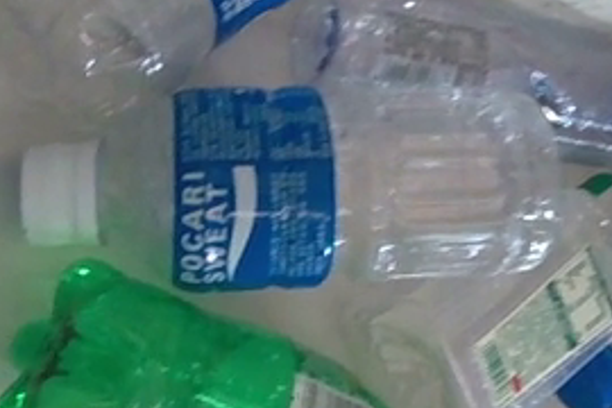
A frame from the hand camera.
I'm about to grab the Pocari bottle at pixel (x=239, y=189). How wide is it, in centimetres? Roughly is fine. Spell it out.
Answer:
Six centimetres
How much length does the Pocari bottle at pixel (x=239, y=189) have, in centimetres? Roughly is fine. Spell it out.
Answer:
Sixteen centimetres
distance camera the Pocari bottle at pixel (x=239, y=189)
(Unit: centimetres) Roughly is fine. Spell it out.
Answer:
Twenty-five centimetres
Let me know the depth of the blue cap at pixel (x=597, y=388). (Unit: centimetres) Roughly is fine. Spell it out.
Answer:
Thirty-five centimetres
